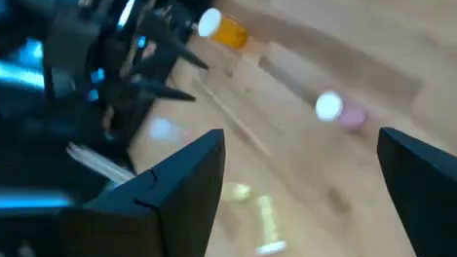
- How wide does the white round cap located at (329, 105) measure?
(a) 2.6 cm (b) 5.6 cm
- (a)
